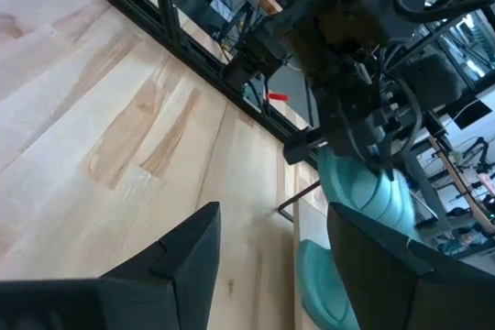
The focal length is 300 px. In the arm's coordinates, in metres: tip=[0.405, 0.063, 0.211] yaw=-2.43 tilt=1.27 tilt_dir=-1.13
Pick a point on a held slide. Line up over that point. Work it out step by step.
Held slide: at (364, 198)
Where the gripper would land: below the picture
Error right in the picture ≈ 0.190 m
Error up in the picture ≈ 0.144 m
Picture right, in the arm's axes = (cos(yaw), sin(yaw)) = (cos(-2.43), sin(-2.43)) = (-0.757, -0.653)
Picture up, in the arm's axes = (-sin(yaw), cos(yaw)) = (0.653, -0.757)
Move = error right × picture right + error up × picture up = 0.190 × (-0.757, -0.653) + 0.144 × (0.653, -0.757) = (-0.050, -0.233) m
Goal = tip + move = (0.405, 0.063) + (-0.050, -0.233) = (0.355, -0.170) m
Distance to move = √((-0.050)² + (-0.233)²) = 0.238 m
Lined up to begin with (within 0.02 m)? 0.238 ≥ 0.02, so no
